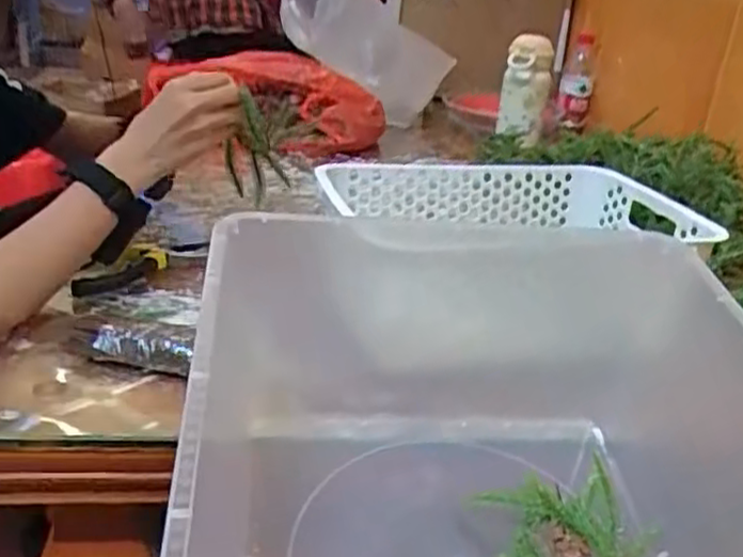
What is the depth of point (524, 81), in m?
1.237
